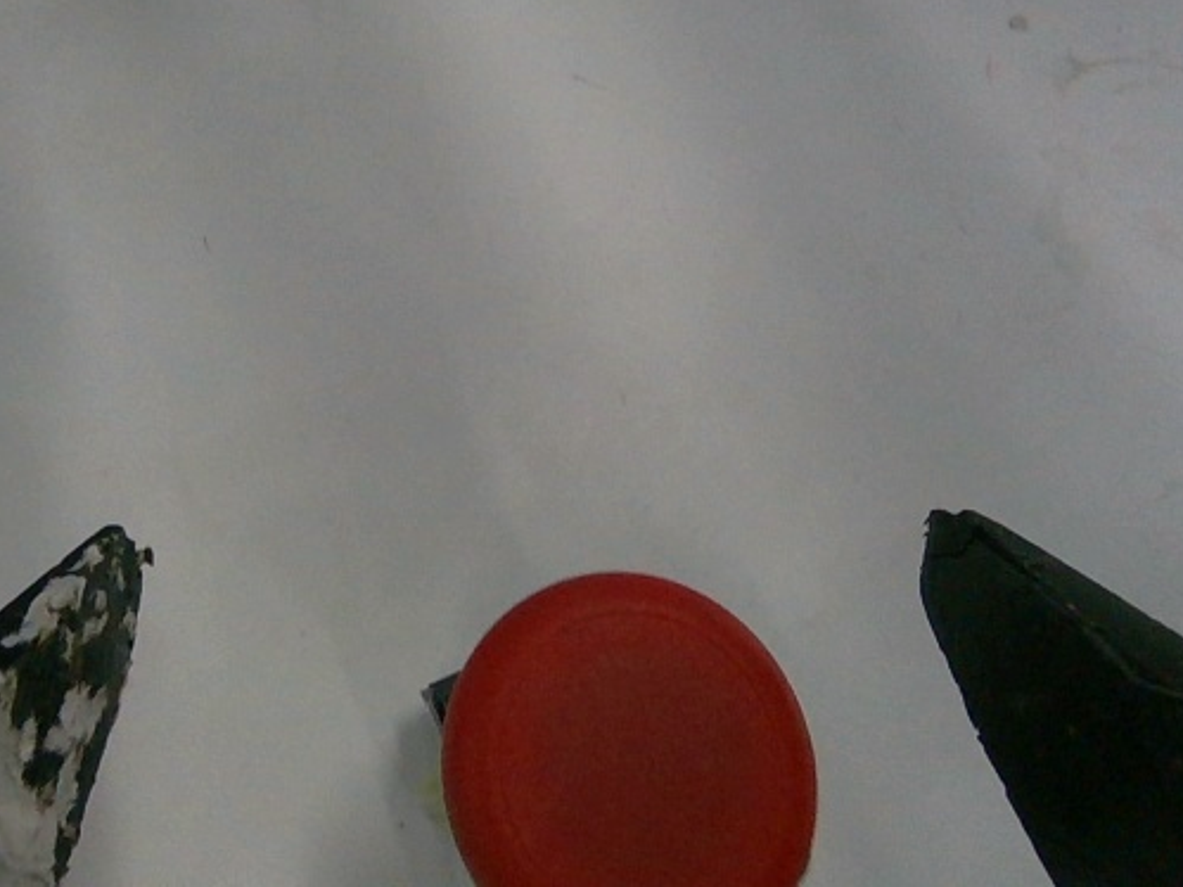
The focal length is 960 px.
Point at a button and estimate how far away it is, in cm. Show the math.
Position in the image: (627, 736)
Endpoints: (442, 729), (807, 729)
Span in pixels = 807 - 442 = 365 px
Actual span: about 3.7 cm
Depth = focal length * actual span / span in pixels = 960 * 3.7 / 365 = 9.7 cm
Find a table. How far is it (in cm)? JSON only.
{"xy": [437, 176], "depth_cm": 21.0}
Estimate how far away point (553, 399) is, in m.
0.19
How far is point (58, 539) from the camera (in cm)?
17.0
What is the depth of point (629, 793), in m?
0.09
